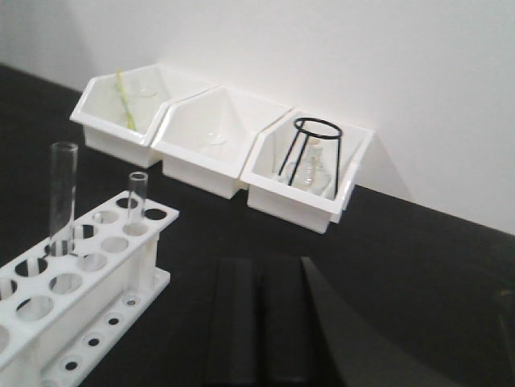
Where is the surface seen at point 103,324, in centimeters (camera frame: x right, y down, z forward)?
(-14.6, 13.6, 38.2)

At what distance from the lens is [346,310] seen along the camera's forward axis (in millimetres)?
91

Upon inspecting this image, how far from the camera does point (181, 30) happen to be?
2.642 feet

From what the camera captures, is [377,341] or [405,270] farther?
[405,270]

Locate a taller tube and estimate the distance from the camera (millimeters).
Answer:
[63, 198], 315 millimeters

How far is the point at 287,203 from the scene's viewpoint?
60.9 centimetres

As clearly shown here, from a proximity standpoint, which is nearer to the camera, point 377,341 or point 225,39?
point 377,341

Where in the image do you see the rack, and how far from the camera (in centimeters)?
[81,281], 31.7 centimeters

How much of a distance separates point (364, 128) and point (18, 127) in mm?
657

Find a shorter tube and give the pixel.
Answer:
(138, 202)

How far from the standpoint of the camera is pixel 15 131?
76.0cm

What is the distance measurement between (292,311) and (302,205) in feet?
1.676

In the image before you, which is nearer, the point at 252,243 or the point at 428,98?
the point at 252,243

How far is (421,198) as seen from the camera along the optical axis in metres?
0.746

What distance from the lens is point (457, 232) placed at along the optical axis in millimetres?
719

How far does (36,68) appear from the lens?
3.217 feet

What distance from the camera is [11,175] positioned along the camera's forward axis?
0.633 meters

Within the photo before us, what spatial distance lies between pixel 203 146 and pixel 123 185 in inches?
6.78

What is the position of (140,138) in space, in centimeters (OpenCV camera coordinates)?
(-18.9, -7.0, 65.0)

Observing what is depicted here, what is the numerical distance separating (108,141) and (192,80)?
239 millimetres
